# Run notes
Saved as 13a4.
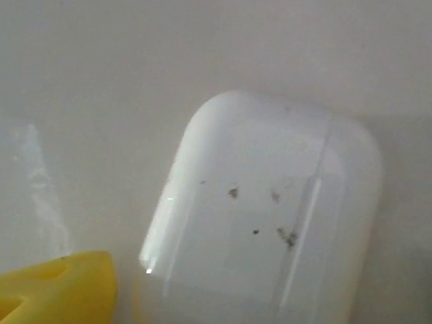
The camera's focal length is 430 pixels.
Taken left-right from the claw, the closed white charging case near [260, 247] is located 0.3 cm to the left.
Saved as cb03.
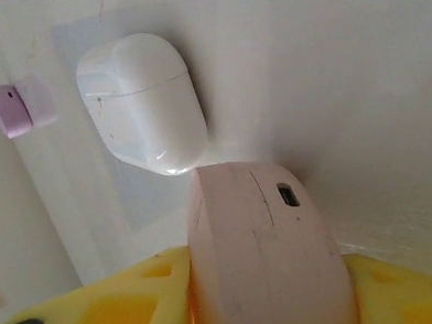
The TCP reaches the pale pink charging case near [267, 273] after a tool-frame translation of 0.2 cm to the left, 1.6 cm up and 1.6 cm back.
